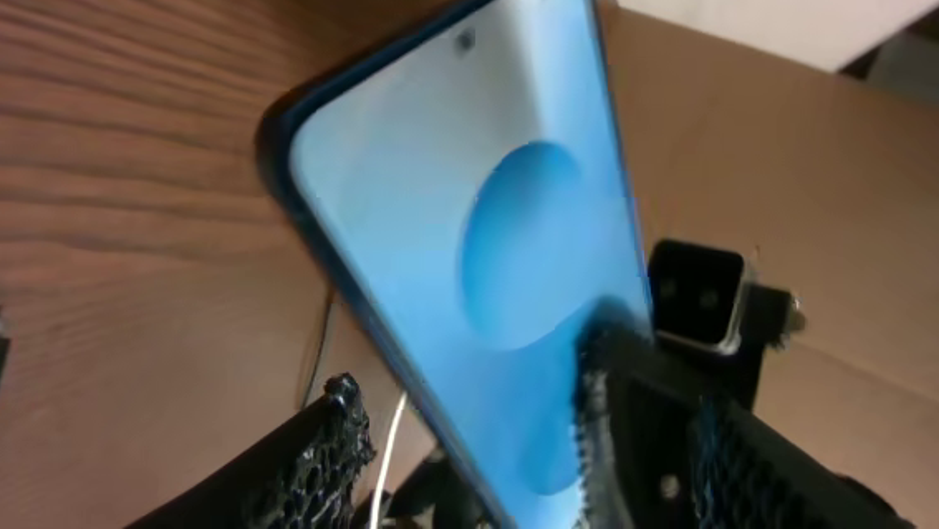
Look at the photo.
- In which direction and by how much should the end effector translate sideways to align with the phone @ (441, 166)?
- left by 1.4cm
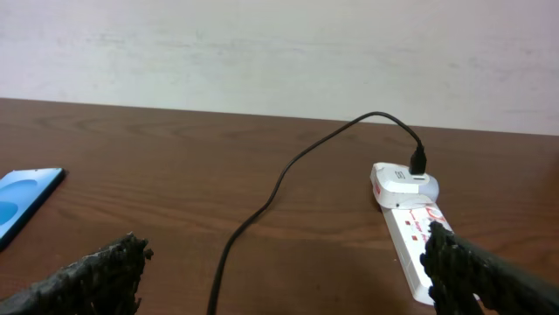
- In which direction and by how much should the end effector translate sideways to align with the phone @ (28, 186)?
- left by 33.0cm
